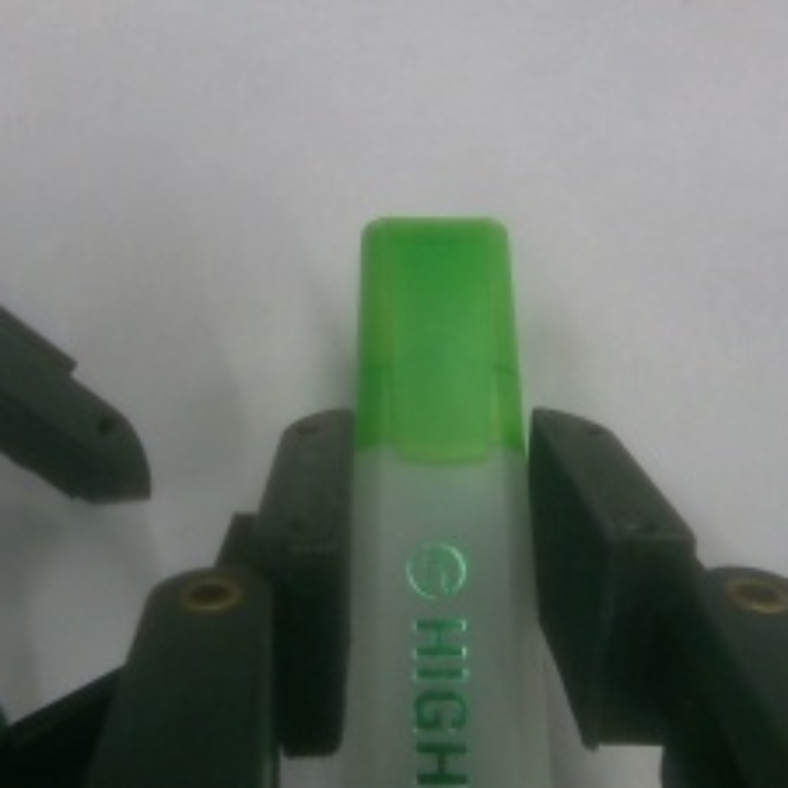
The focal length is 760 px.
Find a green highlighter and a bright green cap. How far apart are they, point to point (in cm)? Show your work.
Green highlighter: pixel (443, 726), depth ≈ 7.4 cm
Bright green cap: pixel (439, 358), depth ≈ 9.1 cm
Gap across the image ≈ 3.7 cm
Depth gap = 9.1 - 7.4 = 1.7 cm
Straight-line distance = sqrt(gap across the image^2 + depth gap^2) = sqrt(3.7^2 + 1.7^2) = 4.1 cm
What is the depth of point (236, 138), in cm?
17.6
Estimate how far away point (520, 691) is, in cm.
7.7
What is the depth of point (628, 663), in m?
0.07
